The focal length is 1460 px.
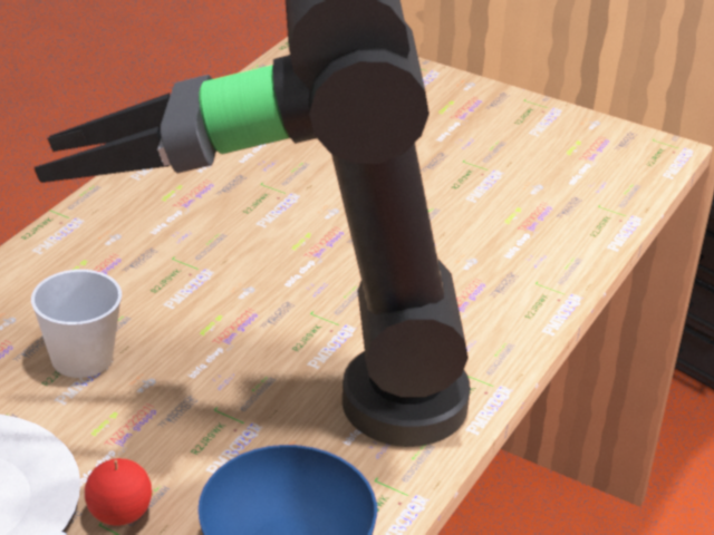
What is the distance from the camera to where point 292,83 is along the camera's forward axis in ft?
3.947

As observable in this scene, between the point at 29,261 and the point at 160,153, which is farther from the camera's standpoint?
the point at 29,261

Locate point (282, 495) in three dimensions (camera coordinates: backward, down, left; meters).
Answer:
(-1.360, 0.213, 0.069)

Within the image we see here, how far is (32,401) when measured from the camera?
1.465 meters

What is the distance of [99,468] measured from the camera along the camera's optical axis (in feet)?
4.325

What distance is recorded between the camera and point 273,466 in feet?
4.464

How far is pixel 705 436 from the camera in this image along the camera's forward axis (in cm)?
244.7

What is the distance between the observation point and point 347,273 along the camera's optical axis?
5.448 feet

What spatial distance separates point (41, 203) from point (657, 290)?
1.363 metres

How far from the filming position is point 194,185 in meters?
1.793

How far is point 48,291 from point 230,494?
316mm

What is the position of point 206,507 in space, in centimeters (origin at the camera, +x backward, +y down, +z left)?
(-130.8, 21.6, 13.5)

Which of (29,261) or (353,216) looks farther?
(29,261)

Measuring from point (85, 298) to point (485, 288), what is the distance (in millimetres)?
449

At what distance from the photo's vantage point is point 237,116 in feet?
3.993

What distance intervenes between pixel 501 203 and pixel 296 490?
1.857 feet
